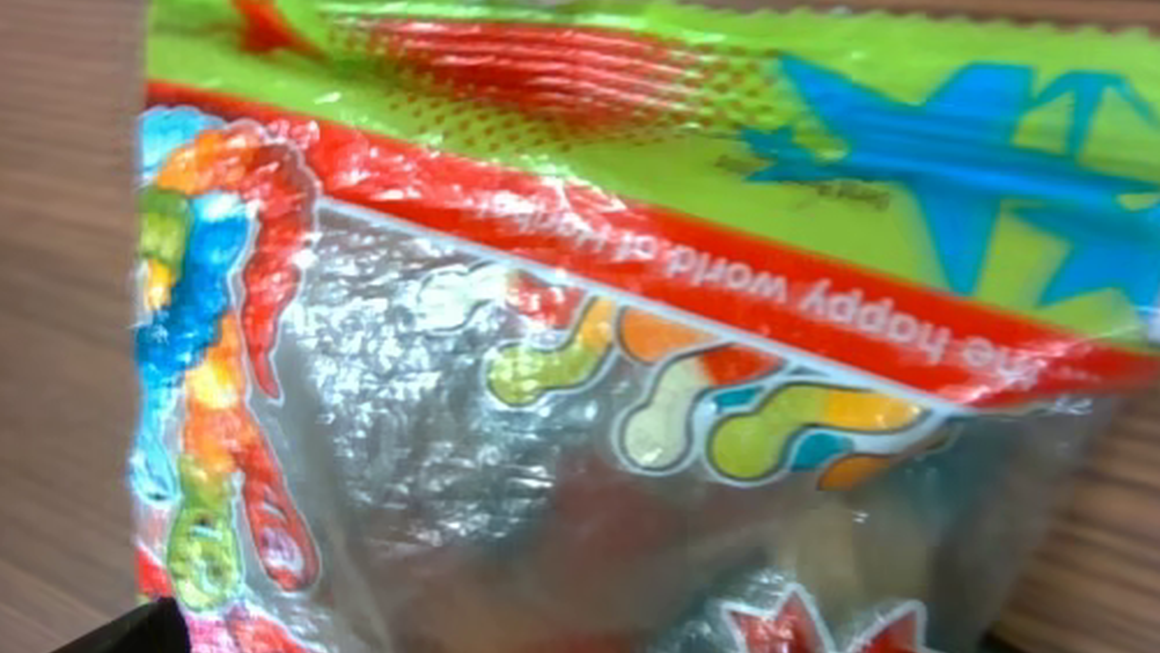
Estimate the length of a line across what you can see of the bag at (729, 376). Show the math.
Actual size ≈ 12.8 cm
Edge pixels: (138, 368), (1148, 382)
Apparent size = √((1148 − 138)² + (382 − 368)²) = 1010 px
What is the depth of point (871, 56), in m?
0.084
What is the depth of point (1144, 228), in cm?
7.2
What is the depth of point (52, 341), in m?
0.166
